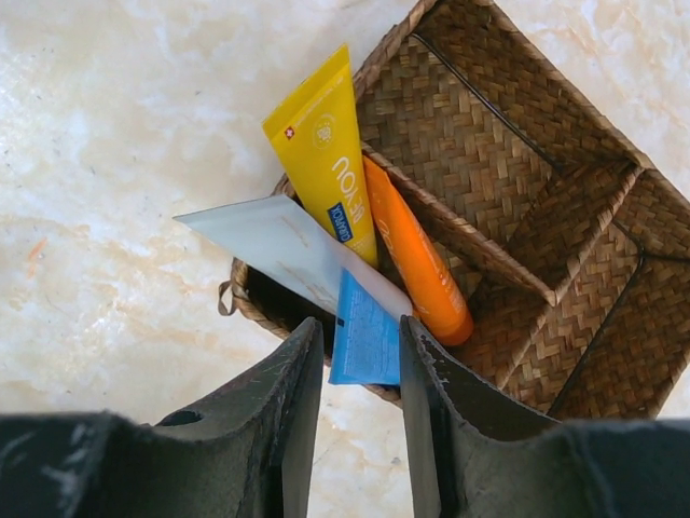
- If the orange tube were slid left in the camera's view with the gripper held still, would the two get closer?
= yes
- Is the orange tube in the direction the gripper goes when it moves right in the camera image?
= yes
